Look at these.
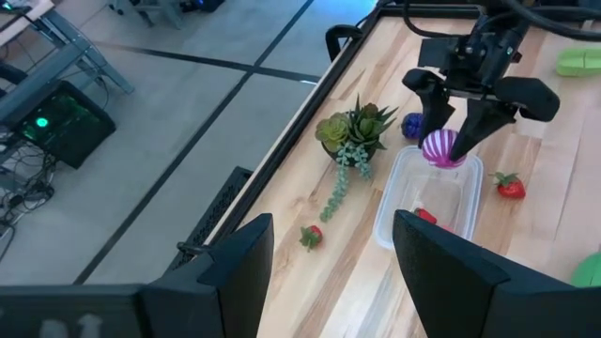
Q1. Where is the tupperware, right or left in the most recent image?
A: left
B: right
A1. B

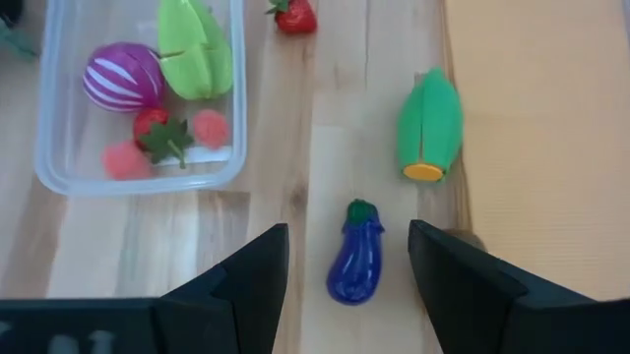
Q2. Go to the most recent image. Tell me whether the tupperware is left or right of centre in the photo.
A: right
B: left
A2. B

